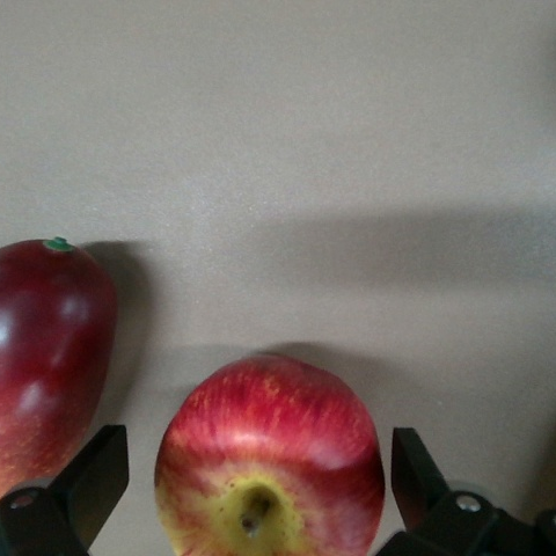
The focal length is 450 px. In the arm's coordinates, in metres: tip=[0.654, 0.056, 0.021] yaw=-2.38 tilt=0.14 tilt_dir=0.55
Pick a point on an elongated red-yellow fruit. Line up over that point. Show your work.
Elongated red-yellow fruit: pixel (7, 349)
Where the gripper would land: (259, 452)
Offset right in the picture ≈ -0.076 m
Offset up in the picture ≈ 0.043 m
Picture right, in the arm's axes = (cos(yaw), sin(yaw)) = (cos(-2.38), sin(-2.38)) = (-0.724, -0.690)
Picture up, in the arm's axes = (-sin(yaw), cos(yaw)) = (0.690, -0.724)
Move = offset right × picture right + offset up × picture up = -0.076 × (-0.724, -0.690) + 0.043 × (0.690, -0.724) = (0.085, 0.021) m
Goal = tip + move = (0.654, 0.056) + (0.085, 0.021) = (0.739, 0.077) m
Length of the move = √(0.085² + 0.021²) = 0.088 m
Lined up before moving (within 0.02 m)? 0.088 ≥ 0.02, so no
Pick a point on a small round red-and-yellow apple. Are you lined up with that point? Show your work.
Small round red-and-yellow apple: pixel (270, 455)
Where the gripper would land: (259, 452)
Offset right in the picture ≈ 0.011 m
Offset up in the picture ≈ 0.016 m
Picture right, in the arm's axes = (cos(yaw), sin(yaw)) = (cos(-2.38), sin(-2.38)) = (-0.724, -0.690)
Picture up, in the arm's axes = (-sin(yaw), cos(yaw)) = (0.690, -0.724)
Move = offset right × picture right + offset up × picture up = 0.011 × (-0.724, -0.690) + 0.016 × (0.690, -0.724) = (0.003, -0.019) m
Goal = tip + move = (0.654, 0.056) + (0.003, -0.019) = (0.657, 0.037) m
Length of the move = √(0.003² + (-0.019)²) = 0.019 m
Lined up (within 0.02 m)? 0.019 < 0.02, so yes
